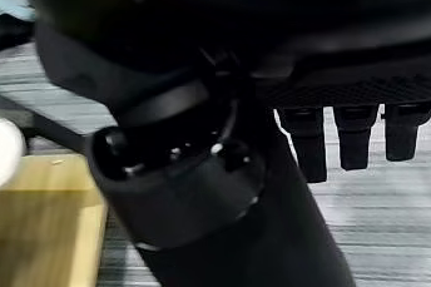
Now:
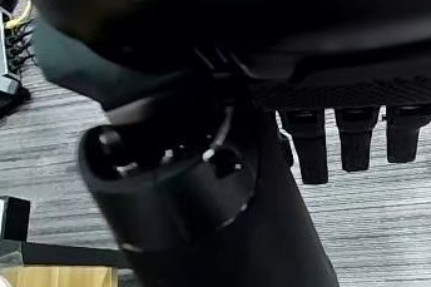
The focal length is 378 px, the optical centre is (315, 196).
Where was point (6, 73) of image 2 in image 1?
[25, 5]
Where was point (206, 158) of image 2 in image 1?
on the gripper
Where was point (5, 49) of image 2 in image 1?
out of view
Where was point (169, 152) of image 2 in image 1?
on the gripper
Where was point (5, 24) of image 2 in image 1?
out of view
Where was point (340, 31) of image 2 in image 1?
on the gripper
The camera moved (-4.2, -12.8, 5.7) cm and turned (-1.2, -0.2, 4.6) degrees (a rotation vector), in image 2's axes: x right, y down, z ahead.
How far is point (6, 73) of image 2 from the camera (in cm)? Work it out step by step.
Same point in image 1: (25, 5)
Lens distortion: small
With the camera's turn undone = (25, 5) rotated by (1.2, 0.2, -4.6) degrees = (9, 20)
Disparity in y = 20 - 73 = -53 px
Pixels from centre = 20 - 196 = -176 px
Depth = (focal length * move down - pixels from centre * move ahead) / disparity = (378 * (-12.8) - (-176) * 5.7) / (-53) = (-4838.4 - (-1003.2)) / (-53) = -3835.2 / (-53) = 72.4 cm
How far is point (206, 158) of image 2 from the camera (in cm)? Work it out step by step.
Same point in image 1: it moves with the camera, so can't triangulate
Depth by eye ~ 5.3 cm
